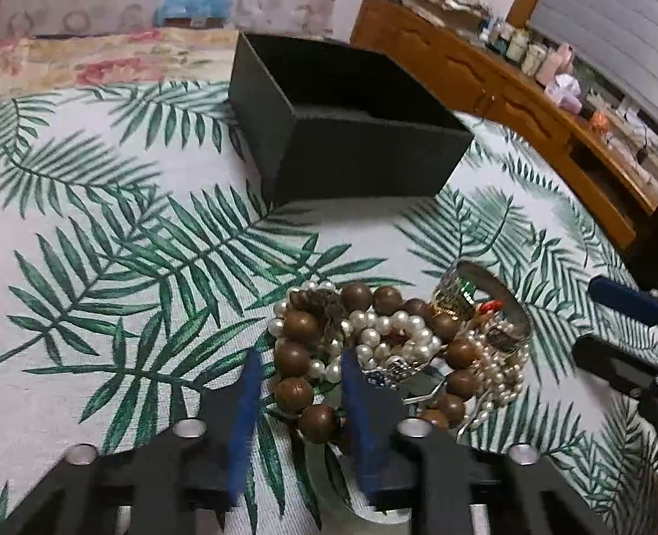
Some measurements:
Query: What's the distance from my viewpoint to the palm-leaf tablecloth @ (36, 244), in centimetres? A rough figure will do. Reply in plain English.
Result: In camera coordinates, the palm-leaf tablecloth @ (36, 244) has a depth of 13 cm.
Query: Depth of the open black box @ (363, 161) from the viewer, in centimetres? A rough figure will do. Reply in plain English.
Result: The open black box @ (363, 161) is at a depth of 20 cm.
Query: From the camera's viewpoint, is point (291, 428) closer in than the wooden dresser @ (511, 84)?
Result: Yep.
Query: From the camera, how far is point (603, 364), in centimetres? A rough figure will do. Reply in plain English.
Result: Looking through the camera, point (603, 364) is about 12 cm away.
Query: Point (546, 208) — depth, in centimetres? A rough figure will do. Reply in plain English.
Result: In camera coordinates, point (546, 208) has a depth of 32 cm.
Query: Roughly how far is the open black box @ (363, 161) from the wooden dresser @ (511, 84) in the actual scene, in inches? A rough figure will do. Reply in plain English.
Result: The estimated distance from the wooden dresser @ (511, 84) to the open black box @ (363, 161) is 54 in.
